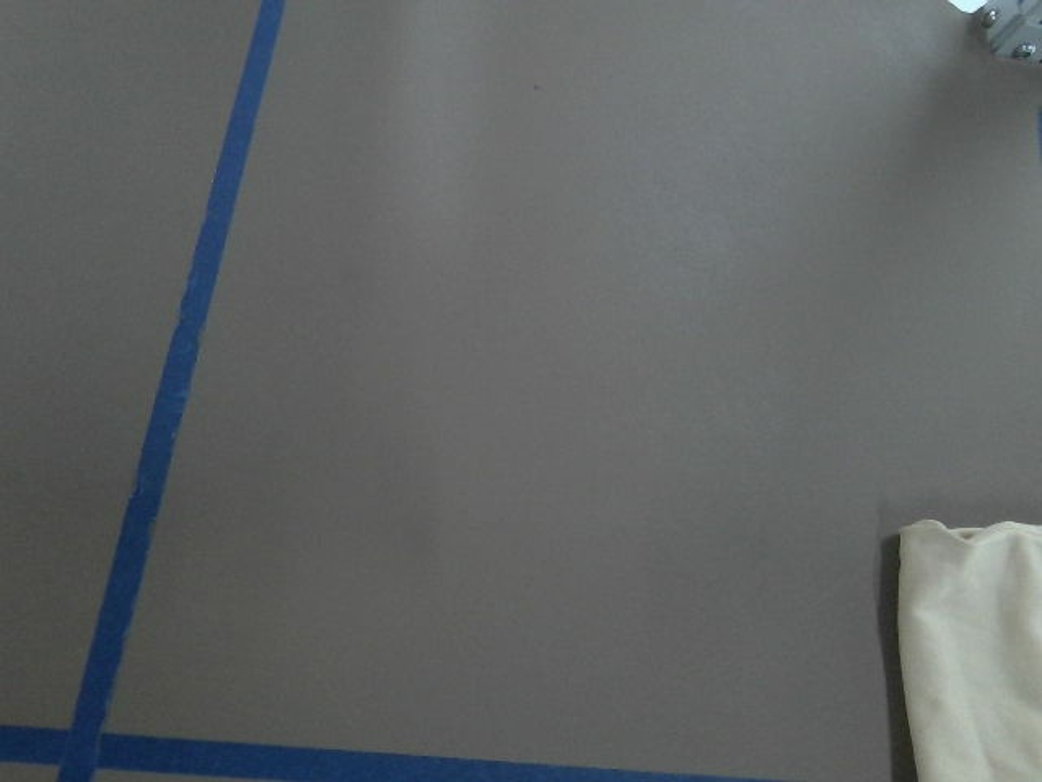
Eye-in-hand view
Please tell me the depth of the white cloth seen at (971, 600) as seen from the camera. Roughly 11.6 inches.
